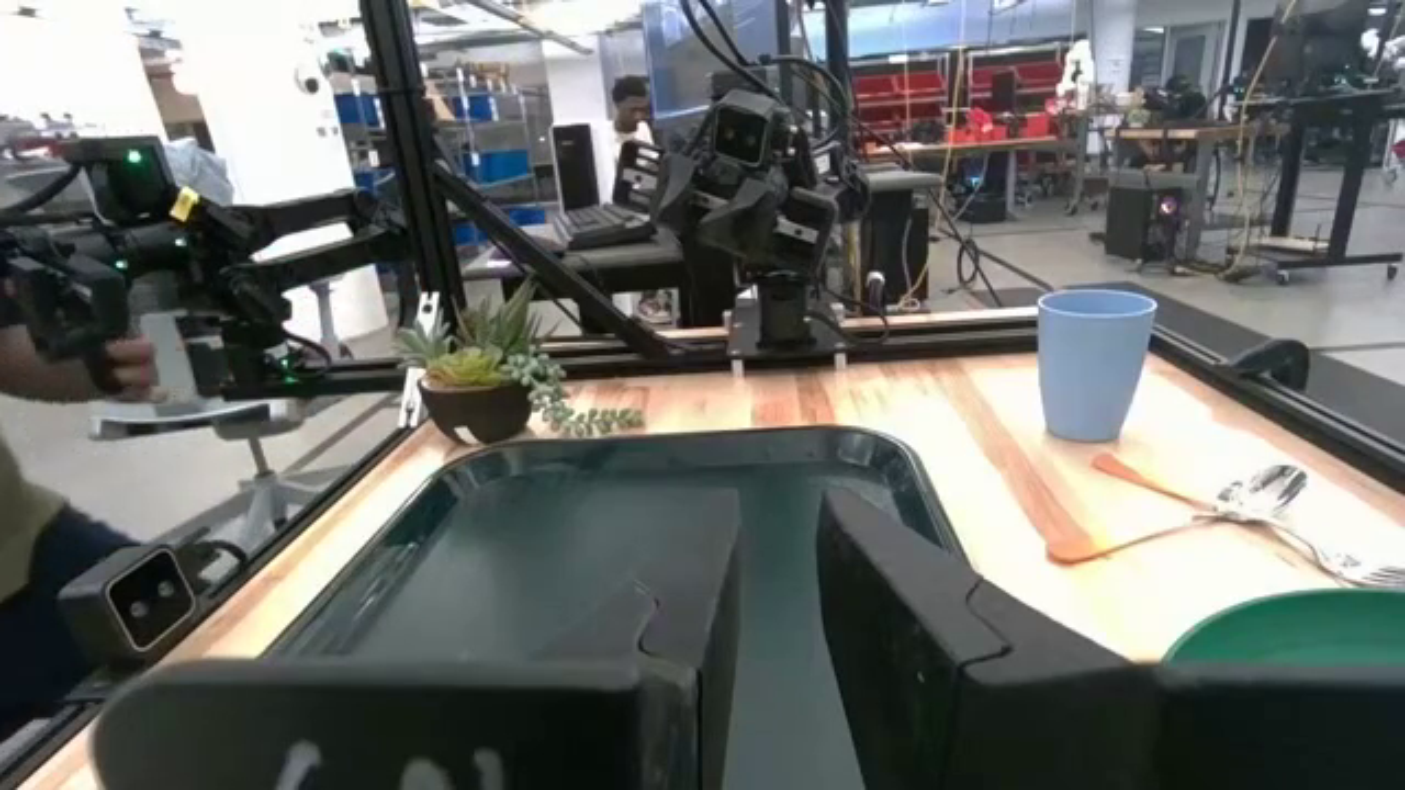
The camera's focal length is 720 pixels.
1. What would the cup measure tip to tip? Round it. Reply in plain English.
It comes to about 0.12 metres.
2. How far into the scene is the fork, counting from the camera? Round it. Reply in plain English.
Its depth is about 0.39 metres.
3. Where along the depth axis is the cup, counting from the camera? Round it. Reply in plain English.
The depth is 0.51 metres.
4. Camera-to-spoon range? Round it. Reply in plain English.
0.43 metres from the camera.
